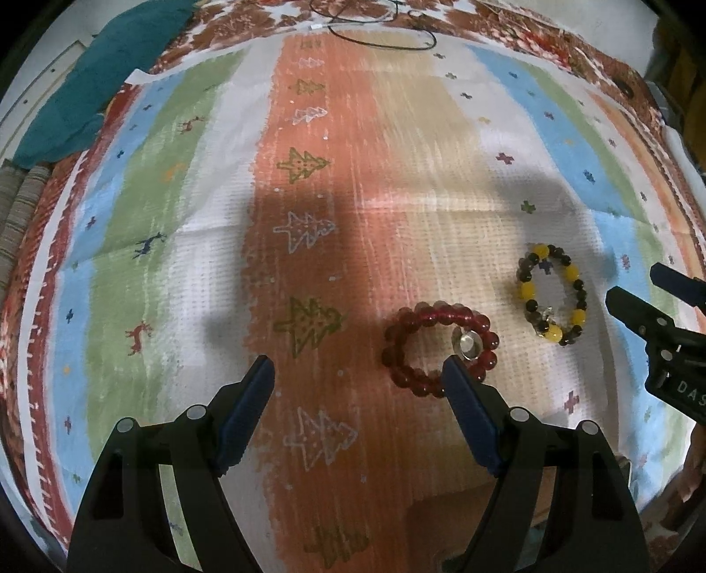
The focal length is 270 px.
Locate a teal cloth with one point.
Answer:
(88,88)

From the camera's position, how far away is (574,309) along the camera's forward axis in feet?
0.560

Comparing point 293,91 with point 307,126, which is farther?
point 293,91

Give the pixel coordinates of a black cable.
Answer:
[379,39]

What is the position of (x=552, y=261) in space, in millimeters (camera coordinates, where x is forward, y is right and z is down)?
(184, 163, -25)

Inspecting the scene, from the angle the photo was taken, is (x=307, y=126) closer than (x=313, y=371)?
No

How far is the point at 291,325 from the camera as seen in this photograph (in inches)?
6.39

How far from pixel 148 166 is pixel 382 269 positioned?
278 mm

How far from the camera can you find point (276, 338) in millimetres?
159

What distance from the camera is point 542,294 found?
0.575 ft

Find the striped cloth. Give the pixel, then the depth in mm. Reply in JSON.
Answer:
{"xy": [308, 264], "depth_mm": 176}

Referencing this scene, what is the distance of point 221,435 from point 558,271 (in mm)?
246

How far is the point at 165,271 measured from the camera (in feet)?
0.561

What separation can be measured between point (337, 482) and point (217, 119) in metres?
0.348

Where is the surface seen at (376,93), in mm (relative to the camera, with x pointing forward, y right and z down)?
(238, 20, -216)

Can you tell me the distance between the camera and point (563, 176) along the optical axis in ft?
0.700

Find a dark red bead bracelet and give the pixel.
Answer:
(435, 310)

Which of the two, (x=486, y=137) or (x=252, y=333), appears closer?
(x=252, y=333)

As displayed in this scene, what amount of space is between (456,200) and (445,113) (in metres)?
0.122

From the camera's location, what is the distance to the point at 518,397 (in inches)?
6.01

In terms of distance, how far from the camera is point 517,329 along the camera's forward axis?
16.8cm
